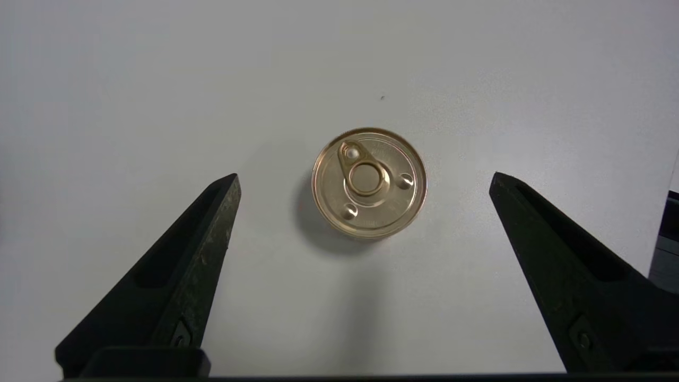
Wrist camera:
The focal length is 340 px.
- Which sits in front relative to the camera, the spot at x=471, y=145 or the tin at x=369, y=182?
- The tin at x=369, y=182.
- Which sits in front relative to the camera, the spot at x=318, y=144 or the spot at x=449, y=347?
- The spot at x=449, y=347.
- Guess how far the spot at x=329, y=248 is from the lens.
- Approximately 225 mm.
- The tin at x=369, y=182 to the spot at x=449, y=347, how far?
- Approximately 111 mm.
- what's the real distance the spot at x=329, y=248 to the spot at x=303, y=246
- Approximately 17 mm.
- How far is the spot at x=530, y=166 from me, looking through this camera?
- Approximately 226 mm.
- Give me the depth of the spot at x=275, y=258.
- Approximately 226 mm.
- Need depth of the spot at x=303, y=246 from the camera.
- Approximately 226 mm.
